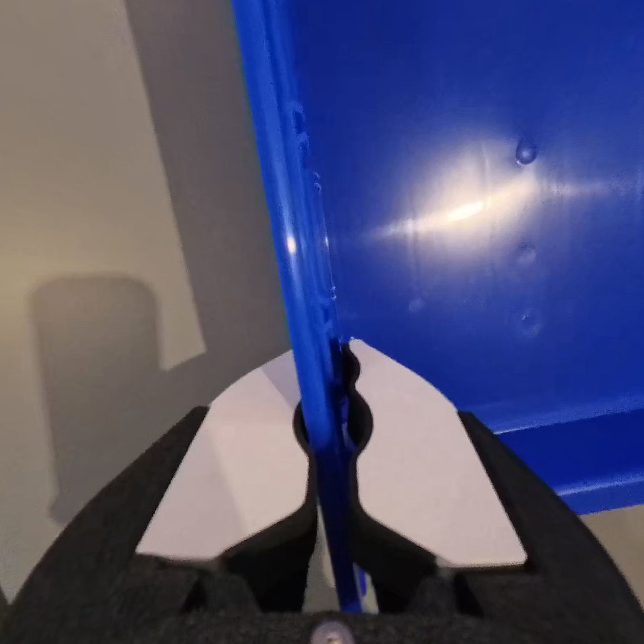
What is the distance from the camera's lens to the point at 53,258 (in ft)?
0.588

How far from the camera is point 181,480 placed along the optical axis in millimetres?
73

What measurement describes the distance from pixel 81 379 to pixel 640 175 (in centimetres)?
27.0

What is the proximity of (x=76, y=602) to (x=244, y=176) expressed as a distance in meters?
0.161

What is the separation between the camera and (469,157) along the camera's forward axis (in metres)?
0.178

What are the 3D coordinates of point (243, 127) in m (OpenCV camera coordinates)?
(-0.032, -0.078, 0.176)

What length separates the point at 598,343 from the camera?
0.191 m

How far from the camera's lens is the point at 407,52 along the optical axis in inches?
6.78

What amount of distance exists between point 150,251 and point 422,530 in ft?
0.533

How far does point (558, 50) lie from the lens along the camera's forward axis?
0.175 metres

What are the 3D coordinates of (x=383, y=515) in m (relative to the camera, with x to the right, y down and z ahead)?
(0.011, 0.035, 0.066)

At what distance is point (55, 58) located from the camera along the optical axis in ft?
0.561

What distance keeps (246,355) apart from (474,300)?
111mm

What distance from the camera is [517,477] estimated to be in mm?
73

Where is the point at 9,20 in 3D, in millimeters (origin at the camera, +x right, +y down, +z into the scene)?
(-116, -110, 169)

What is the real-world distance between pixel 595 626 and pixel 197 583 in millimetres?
58

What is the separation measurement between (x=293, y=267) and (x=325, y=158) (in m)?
0.104

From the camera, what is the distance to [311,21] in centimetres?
17.0
